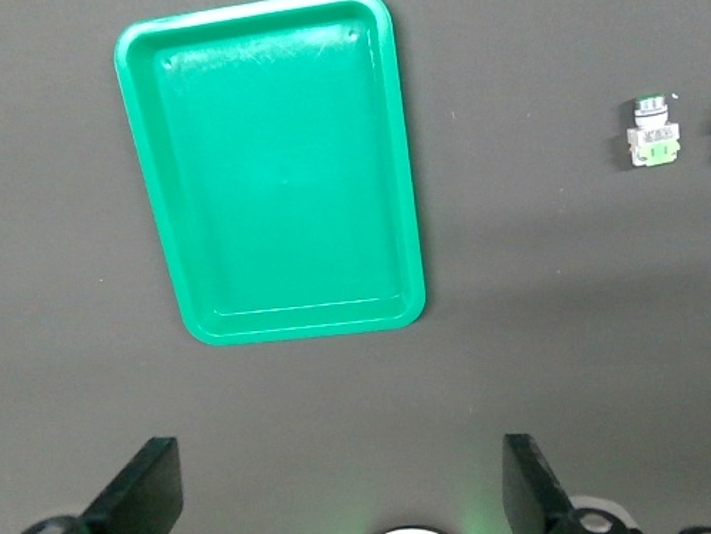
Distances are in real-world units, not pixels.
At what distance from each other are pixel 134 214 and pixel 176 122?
0.368 ft

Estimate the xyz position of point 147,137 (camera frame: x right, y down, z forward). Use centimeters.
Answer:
(-20.3, -12.6, 54.7)

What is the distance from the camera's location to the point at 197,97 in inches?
21.82

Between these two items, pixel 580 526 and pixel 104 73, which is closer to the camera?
pixel 580 526

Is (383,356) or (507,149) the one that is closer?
(507,149)

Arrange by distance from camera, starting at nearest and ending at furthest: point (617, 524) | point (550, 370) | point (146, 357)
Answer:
point (617, 524)
point (550, 370)
point (146, 357)

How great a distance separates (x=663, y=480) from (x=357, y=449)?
365mm

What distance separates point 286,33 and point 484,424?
0.474 meters

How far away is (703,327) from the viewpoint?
0.574m

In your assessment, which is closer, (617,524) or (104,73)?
(617,524)

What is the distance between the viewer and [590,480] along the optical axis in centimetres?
64.9

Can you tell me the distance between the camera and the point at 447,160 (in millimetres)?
546

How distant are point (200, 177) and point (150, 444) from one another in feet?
1.544

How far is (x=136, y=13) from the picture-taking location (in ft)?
1.751

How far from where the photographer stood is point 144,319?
0.641m

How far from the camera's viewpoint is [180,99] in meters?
0.556

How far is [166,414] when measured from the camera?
68.1cm

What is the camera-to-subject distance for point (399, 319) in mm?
575

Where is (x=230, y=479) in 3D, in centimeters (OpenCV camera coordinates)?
(-15.7, 26.7, 70.3)

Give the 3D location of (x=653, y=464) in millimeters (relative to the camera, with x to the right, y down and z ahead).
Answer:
(350, 233, 633)

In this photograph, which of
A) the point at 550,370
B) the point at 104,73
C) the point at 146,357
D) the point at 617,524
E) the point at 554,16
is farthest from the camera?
the point at 146,357

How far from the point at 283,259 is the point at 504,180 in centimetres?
24.5

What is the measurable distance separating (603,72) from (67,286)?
609 millimetres
